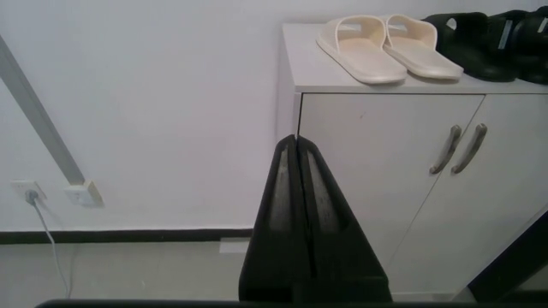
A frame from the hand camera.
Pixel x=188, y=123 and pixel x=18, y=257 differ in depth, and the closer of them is pixel x=188, y=123.
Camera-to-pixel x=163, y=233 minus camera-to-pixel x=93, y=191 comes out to 6.2 inches.
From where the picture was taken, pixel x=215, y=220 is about 39.4 inches away.
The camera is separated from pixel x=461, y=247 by 25.8 inches.
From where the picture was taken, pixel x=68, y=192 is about 32.9 inches away.
